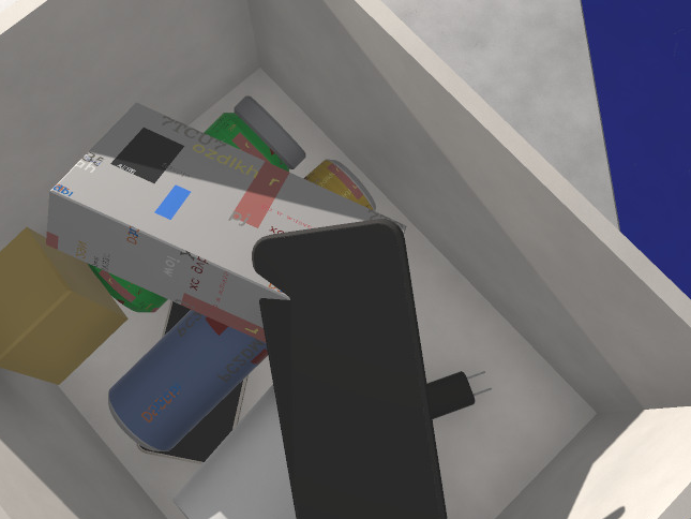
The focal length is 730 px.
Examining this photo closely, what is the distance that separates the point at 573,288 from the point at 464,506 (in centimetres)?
20.0

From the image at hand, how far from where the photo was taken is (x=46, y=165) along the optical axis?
48.8 cm

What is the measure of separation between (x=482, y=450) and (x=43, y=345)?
311 mm

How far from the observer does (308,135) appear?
1.937ft

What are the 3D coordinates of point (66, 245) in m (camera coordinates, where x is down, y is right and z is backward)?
(-0.007, -0.143, -0.376)

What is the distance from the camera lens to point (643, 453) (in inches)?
15.74

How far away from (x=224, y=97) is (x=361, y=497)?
1.179ft

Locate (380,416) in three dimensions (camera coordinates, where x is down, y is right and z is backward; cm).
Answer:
(7.6, 1.7, -35.3)

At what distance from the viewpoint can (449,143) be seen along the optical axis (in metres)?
0.409

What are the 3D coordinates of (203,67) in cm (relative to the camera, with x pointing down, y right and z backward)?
(-14.1, -10.5, -53.6)

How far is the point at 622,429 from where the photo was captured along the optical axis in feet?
1.519

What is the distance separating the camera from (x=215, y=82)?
0.568 m

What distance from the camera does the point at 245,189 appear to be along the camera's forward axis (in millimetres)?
400

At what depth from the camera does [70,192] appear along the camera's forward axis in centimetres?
35.6

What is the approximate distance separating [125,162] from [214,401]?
0.498 feet

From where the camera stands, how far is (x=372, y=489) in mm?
360
